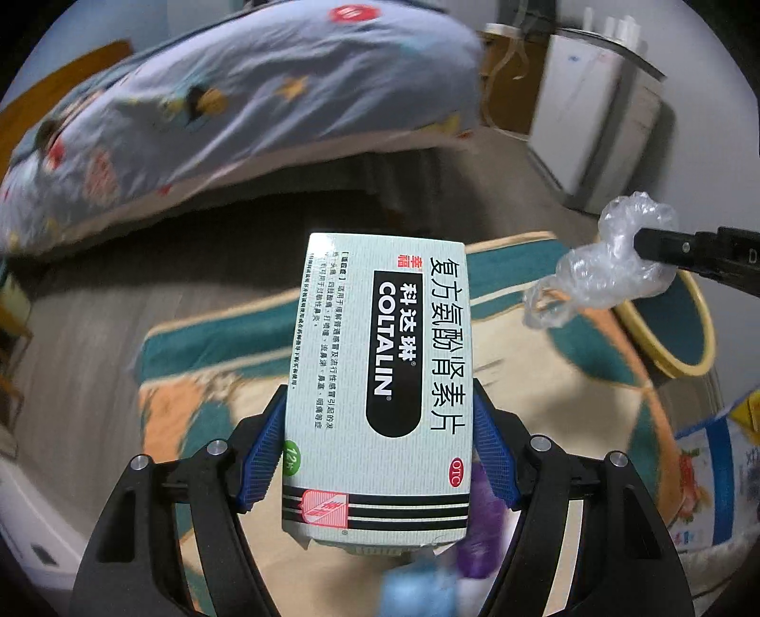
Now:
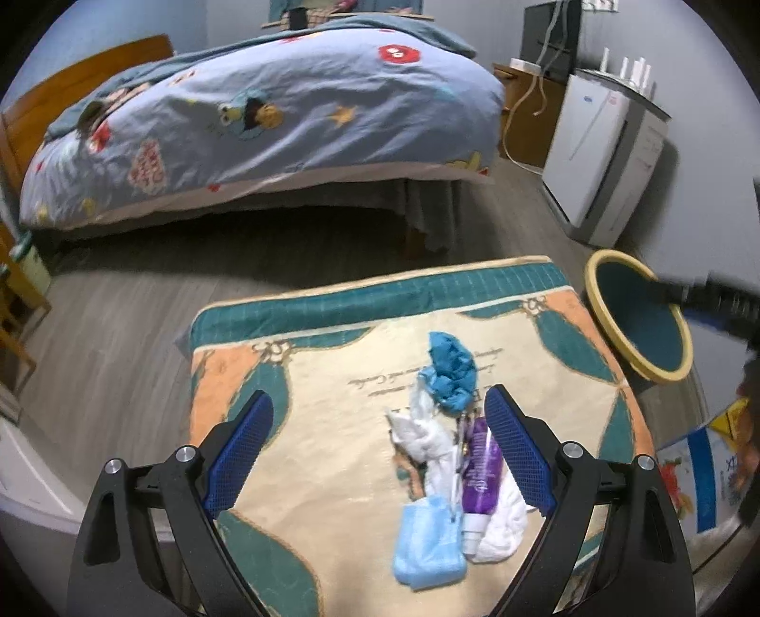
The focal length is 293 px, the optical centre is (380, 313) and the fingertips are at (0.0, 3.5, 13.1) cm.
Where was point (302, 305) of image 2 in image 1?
[247, 324]
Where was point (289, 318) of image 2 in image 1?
[232, 342]
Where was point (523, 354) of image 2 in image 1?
[530, 363]
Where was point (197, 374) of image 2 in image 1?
[143, 416]
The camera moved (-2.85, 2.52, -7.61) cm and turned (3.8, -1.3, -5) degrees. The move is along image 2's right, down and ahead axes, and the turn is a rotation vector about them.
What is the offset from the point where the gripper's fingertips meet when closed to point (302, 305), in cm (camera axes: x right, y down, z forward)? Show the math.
In image 1: (247, 324)
Lens distortion: too large to triangulate
Depth by eye: about 32.4 cm
Right of the camera: about -8.8 cm
Down from the camera: about -0.9 cm
Offset = (right, down, depth) - fingertips = (-8.8, -0.9, 32.4) - (0.0, 3.5, 13.1) = (-8.8, -4.4, 19.3) cm
Is that point where the fingertips would close? no
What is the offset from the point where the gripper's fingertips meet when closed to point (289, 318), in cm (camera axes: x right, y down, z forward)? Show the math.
In image 1: (232, 342)
Lens distortion: too large to triangulate
Depth by eye: about 31.6 cm
Right of the camera: about -10.1 cm
Down from the camera: about 0.6 cm
Offset = (right, down, depth) - fingertips = (-10.1, 0.6, 31.6) - (0.0, 3.5, 13.1) = (-10.1, -2.9, 18.5) cm
Is that point where the fingertips would close? no
